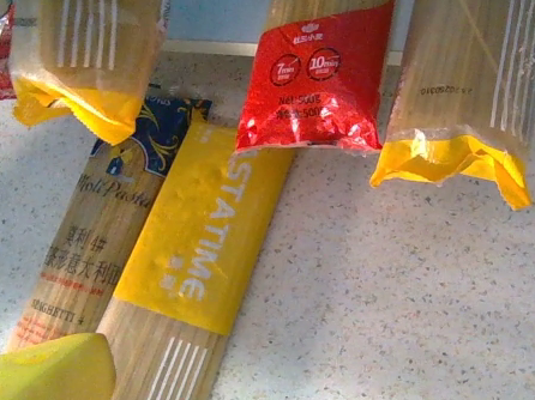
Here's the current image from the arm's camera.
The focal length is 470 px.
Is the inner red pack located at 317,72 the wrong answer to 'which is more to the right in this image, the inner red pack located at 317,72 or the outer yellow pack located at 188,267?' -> No.
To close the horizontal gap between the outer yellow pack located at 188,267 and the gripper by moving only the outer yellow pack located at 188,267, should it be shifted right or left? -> Right.
